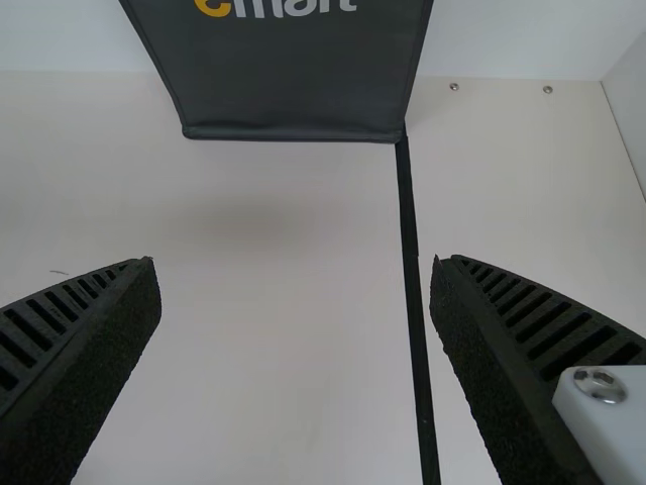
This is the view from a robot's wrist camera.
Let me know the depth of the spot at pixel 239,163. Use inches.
20.6 in.
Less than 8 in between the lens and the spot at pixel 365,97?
No.
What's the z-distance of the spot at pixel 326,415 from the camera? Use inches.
15.6 in.
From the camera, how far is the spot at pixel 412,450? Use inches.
15.2 in.
